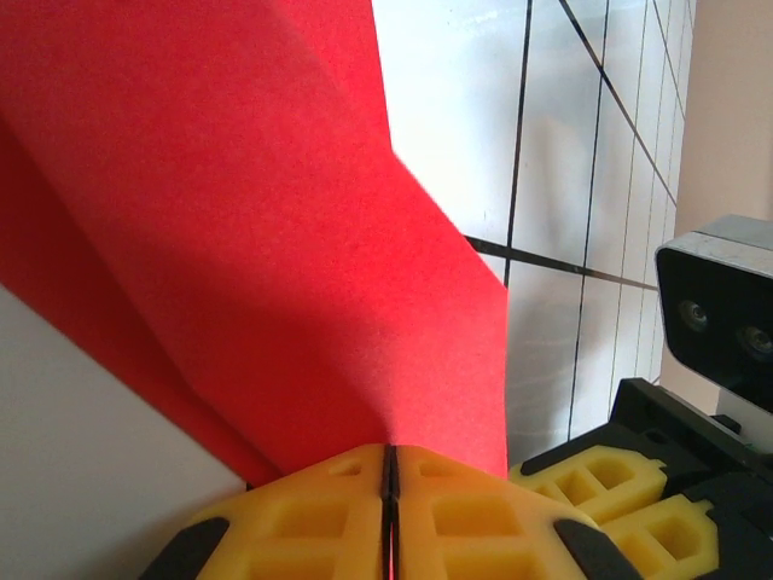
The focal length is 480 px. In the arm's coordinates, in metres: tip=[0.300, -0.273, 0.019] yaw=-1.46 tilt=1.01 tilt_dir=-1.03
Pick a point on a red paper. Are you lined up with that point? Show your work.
Red paper: pixel (266, 243)
Spot straight below the gripper: (349, 453)
Error right in the picture ≈ -0.024 m
Error up in the picture ≈ 0.043 m
Picture right, in the arm's axes = (cos(yaw), sin(yaw)) = (cos(-1.46), sin(-1.46)) = (0.111, -0.994)
Picture up, in the arm's axes = (-sin(yaw), cos(yaw)) = (0.994, 0.111)
Move = error right × picture right + error up × picture up = -0.024 × (0.111, -0.994) + 0.043 × (0.994, 0.111) = (0.040, 0.029) m
New position = tip + move = (0.300, -0.273) + (0.040, 0.029) = (0.340, -0.244) m
Length of the move = √(0.040² + 0.029²) = 0.049 m
Lined up (within 0.02 m)? 0.049 ≥ 0.02, so no
